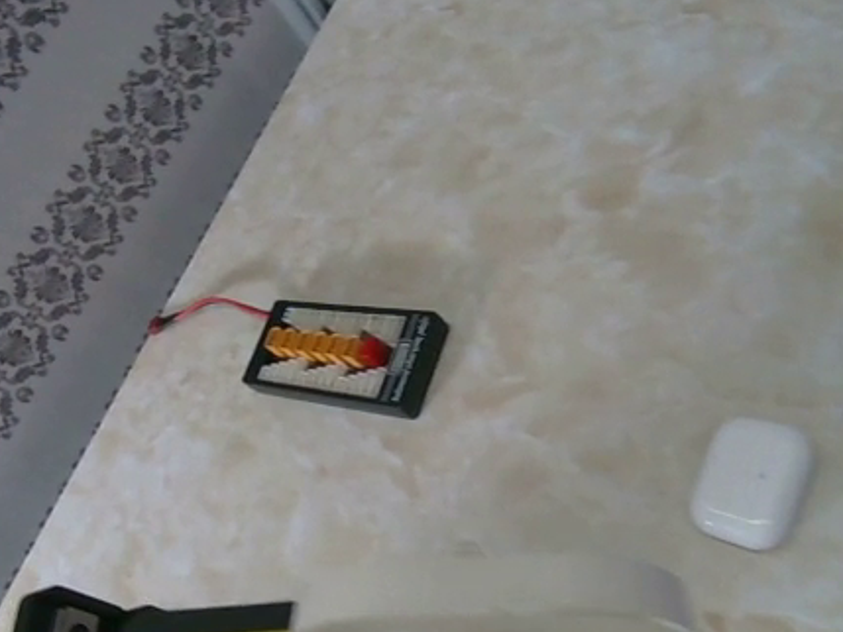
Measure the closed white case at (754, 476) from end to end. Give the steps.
Actual span ≈ 5.9 cm
Opposite edges: (731, 544), (772, 423)
Apparent span = √((772 − 731)² + (544 − 423)²) = 128 px
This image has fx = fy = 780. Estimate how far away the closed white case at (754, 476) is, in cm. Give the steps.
Depth = focal length × actual span ÷ apparent span = 780 × 5.9 ÷ 128 = 36.0 cm
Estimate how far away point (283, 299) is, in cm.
58.8
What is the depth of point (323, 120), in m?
0.652
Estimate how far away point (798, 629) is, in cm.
33.4
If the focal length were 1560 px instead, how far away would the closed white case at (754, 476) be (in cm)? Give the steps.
Depth = focal length × actual span ÷ apparent span = 1560 × 5.9 ÷ 128 = 71.9 cm
